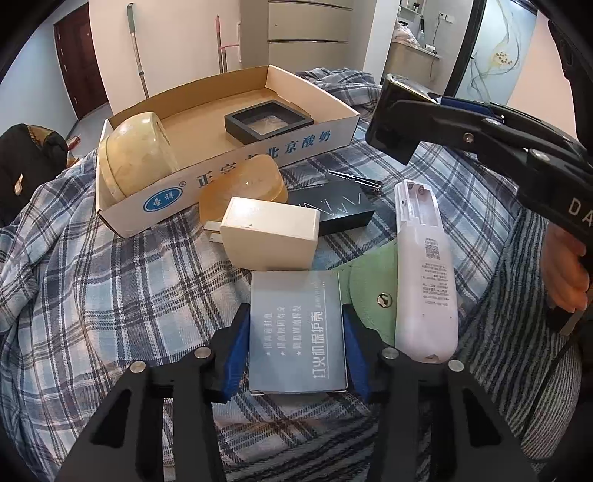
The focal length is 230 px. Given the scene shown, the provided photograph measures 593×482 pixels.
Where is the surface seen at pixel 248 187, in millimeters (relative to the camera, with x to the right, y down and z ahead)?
(-30, -39, 136)

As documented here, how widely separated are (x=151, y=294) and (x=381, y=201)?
190 millimetres

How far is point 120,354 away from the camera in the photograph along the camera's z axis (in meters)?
0.097

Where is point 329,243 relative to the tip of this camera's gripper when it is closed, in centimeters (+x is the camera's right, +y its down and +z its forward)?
(2.3, -4.0, 2.5)

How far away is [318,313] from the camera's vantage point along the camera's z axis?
0.109m

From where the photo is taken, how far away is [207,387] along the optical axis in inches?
2.43

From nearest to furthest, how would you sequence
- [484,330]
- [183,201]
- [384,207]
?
[484,330]
[183,201]
[384,207]

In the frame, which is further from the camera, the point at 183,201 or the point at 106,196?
the point at 183,201

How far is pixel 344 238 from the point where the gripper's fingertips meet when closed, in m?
0.061

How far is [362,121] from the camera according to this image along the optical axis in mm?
260

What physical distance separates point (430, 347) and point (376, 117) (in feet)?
0.392

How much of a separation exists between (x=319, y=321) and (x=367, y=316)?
0.038 metres

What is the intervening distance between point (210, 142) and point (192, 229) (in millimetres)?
109

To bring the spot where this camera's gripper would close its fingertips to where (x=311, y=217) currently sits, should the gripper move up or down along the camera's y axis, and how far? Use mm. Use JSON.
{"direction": "up", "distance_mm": 51}

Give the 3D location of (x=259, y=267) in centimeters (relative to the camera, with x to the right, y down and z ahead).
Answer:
(-2.2, 1.0, 13.2)

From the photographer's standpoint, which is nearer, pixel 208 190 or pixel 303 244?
pixel 303 244

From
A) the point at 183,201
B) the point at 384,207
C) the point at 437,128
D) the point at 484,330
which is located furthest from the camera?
the point at 384,207

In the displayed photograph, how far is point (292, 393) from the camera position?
0.092m

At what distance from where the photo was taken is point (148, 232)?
0.489 ft

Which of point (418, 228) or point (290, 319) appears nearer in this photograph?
point (290, 319)

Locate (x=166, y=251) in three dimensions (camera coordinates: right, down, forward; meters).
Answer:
(-0.092, 0.001, 0.142)

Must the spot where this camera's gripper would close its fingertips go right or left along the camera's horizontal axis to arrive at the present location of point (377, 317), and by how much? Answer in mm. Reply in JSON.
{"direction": "right", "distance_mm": 50}

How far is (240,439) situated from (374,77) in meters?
1.982

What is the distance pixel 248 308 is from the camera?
11.0 centimetres

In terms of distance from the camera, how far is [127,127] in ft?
0.345

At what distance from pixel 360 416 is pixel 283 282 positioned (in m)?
0.084

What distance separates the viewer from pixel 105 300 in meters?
0.118
